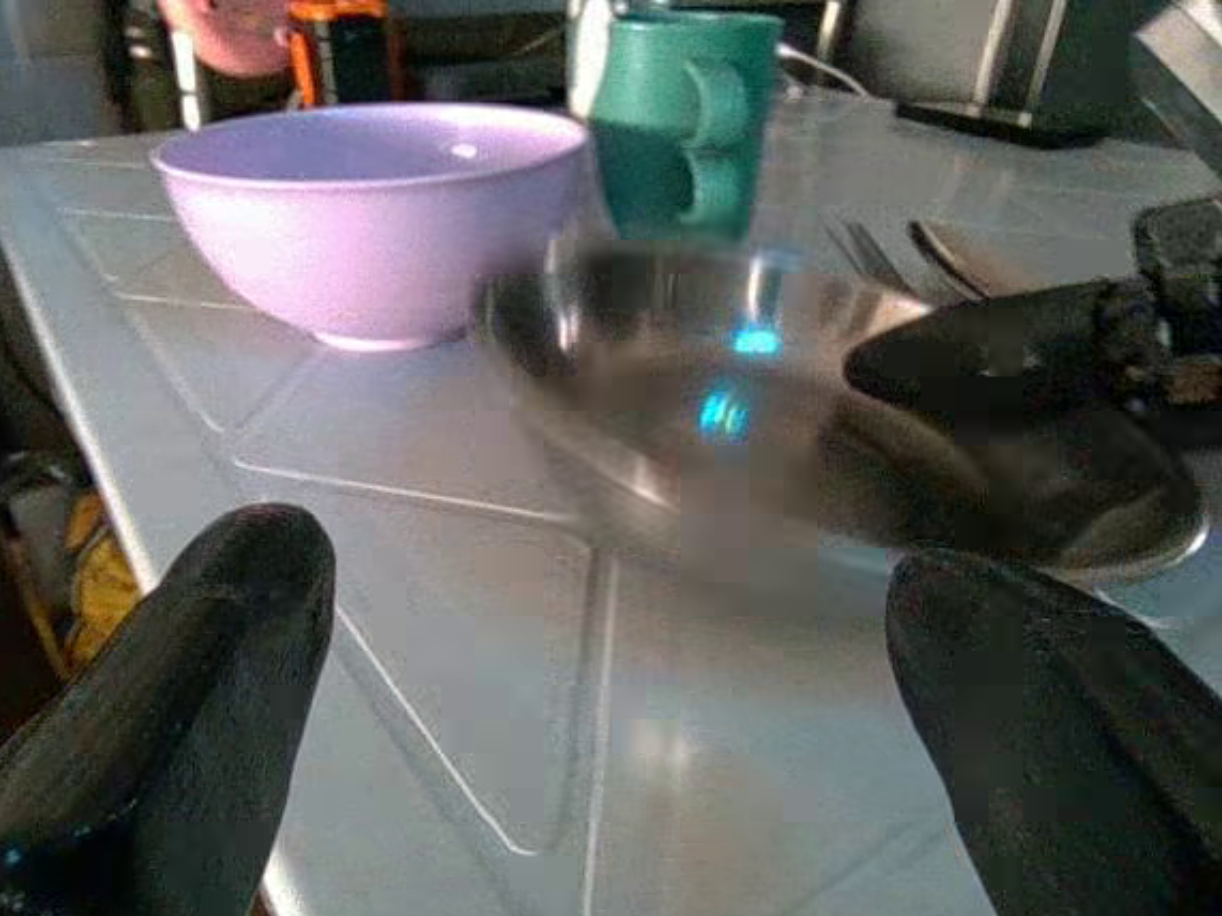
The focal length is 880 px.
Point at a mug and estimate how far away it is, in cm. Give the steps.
Pixel: (683, 101)
Endpoints: (591, 115), (763, 133)
Size in the image = √((763 - 591)² + (133 - 115)²) = 173 px
Physical size ≈ 6.5 cm
Depth = focal length × physical size / size in the image = 880 × 6.5 / 173 = 33.1 cm
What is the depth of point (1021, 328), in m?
0.217
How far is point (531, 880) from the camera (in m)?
0.128
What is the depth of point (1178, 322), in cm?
19.9
